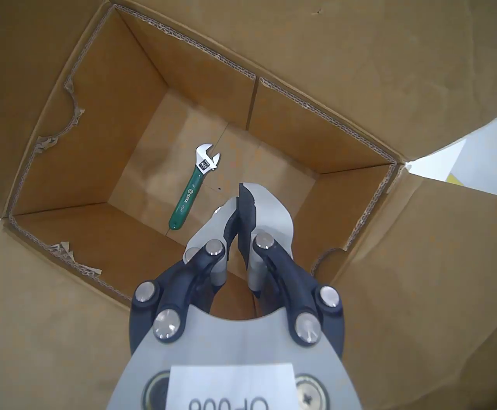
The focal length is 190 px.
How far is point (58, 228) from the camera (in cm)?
19.1
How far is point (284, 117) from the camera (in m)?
0.199
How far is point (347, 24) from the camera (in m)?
0.101
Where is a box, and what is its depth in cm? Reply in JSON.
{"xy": [259, 80], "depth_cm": 15.9}
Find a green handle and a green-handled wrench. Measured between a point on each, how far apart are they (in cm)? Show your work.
Green handle: at (180, 214), depth ≈ 31.1 cm
Green-handled wrench: at (204, 164), depth ≈ 30.6 cm
Gap across the image ≈ 9.1 cm
Depth gap = 31.1 - 30.6 = 0.5 cm
Total distance = √(gap across the image² + depth gap²) = √(9.1² + 0.5²) = 9.1 cm
